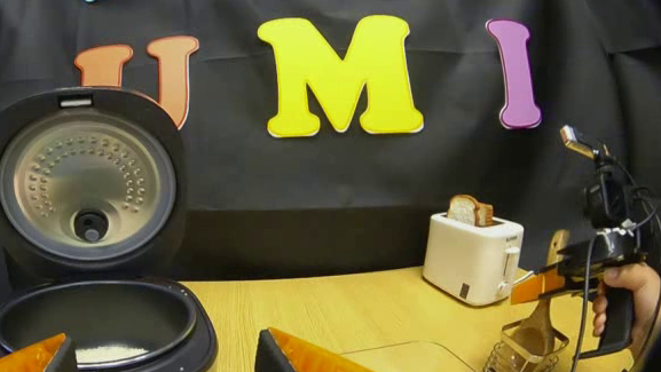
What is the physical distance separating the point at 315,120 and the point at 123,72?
45.4 centimetres

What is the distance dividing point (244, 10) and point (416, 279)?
2.486 ft

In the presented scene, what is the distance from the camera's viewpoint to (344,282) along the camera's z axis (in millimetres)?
772

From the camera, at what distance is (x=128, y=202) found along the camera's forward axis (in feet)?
1.109

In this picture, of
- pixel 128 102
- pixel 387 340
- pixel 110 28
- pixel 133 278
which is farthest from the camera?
pixel 110 28

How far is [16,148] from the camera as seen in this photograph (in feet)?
0.802

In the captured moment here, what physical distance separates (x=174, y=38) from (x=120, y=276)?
625 mm

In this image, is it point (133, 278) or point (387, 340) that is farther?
point (387, 340)

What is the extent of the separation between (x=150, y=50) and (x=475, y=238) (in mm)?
803

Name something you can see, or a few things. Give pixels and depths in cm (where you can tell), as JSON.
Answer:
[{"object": "wire chopstick holder", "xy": [513, 369]}, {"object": "rice cooker", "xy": [99, 350], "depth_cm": 30.7}]

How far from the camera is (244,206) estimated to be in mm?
742

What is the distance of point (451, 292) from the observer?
26.37 inches

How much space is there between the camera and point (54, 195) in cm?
29.3

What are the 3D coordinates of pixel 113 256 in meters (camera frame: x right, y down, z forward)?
(-0.235, 0.094, 0.344)

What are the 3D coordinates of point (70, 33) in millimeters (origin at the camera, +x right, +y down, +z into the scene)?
(-608, -460, 666)

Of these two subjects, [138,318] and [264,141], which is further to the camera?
[264,141]

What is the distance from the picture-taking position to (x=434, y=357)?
0.455 meters

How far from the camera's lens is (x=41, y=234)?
0.291m
